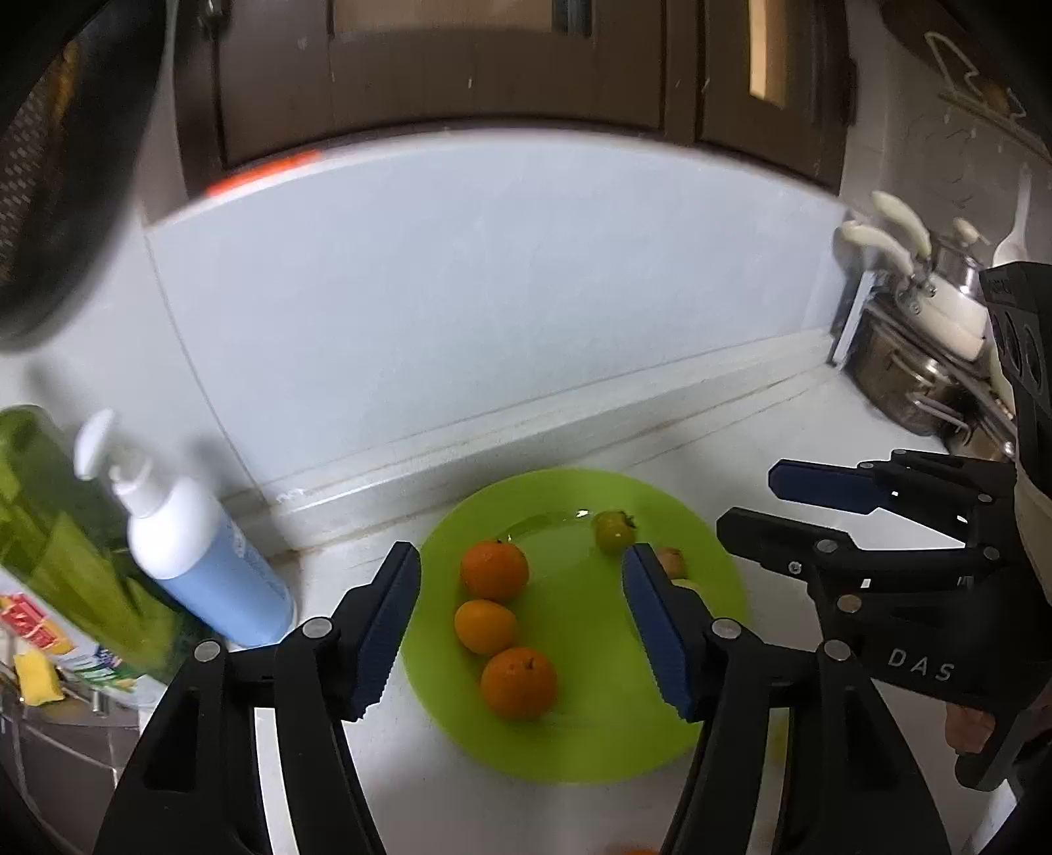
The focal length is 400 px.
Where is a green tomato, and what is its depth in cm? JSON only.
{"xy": [611, 527], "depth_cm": 25.7}
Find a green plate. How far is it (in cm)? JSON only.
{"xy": [608, 729], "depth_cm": 17.9}
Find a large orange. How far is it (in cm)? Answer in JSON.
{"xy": [520, 686], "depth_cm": 17.4}
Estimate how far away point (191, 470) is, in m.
0.203
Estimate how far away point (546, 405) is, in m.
0.307
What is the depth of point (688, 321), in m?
0.320
